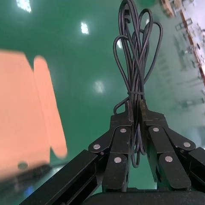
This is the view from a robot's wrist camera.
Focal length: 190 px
1. Next: pixel (102, 152) or pixel (28, 66), which is closer to the camera?
pixel (102, 152)
2. How far into the scene is pixel (115, 155), counting from the camera? No need to be exact.
9 cm
3. What's the z-distance of pixel (6, 88) from the camera? No need to be exact.
47 cm
4. If I'm looking through this camera, how far away is pixel (58, 138)? No need to be exact.
53 cm
5. Give me the depth of pixel (175, 174). No need to be exact.
8 cm
6. Compute the depth of pixel (62, 177) in camera coordinates. No need to be exact.
8 cm
